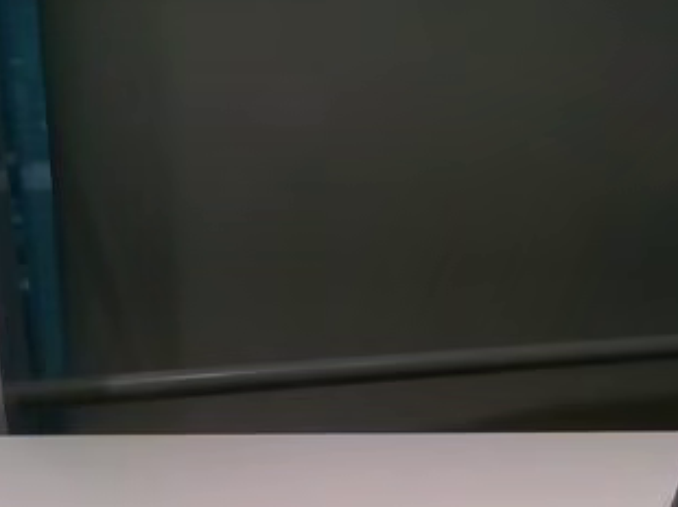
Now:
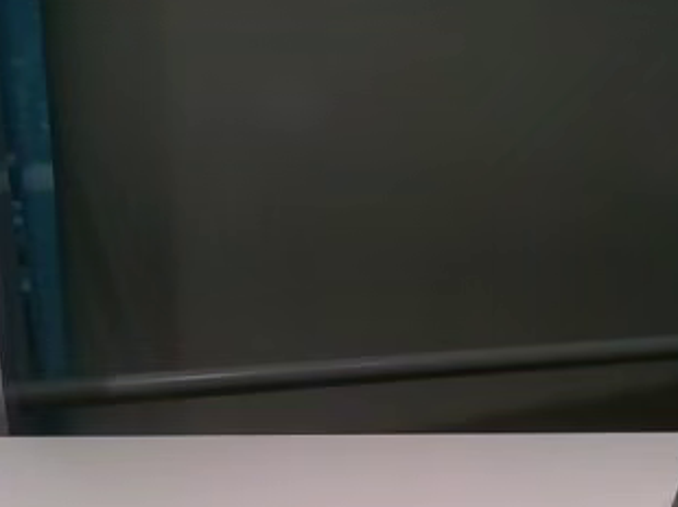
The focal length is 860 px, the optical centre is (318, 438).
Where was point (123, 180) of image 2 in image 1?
[122, 179]
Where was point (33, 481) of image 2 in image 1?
[32, 481]
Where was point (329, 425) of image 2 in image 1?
[328, 424]
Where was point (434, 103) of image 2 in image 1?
[433, 103]
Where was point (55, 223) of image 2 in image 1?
[54, 223]
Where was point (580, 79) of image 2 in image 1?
[580, 79]
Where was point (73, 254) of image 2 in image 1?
[72, 253]
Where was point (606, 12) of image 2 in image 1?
[606, 11]
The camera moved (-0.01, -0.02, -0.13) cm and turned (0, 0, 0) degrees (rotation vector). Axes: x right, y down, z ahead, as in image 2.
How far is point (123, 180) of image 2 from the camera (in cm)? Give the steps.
Same point in image 1: (122, 179)
Lens distortion: small
Without the rotation = (122, 179) rotated by (0, 0, 0) degrees = (122, 179)
Disparity in x = 122 - 123 = -1 px, too small to triangulate
Depth by eye: about 85.1 cm
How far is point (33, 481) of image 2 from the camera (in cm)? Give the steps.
Same point in image 1: (32, 481)
Lens distortion: small
Without the rotation = (32, 481) rotated by (0, 0, 0) degrees = (32, 481)
Disparity in x = 32 - 33 = -1 px, too small to triangulate
Depth by eye: about 45.9 cm
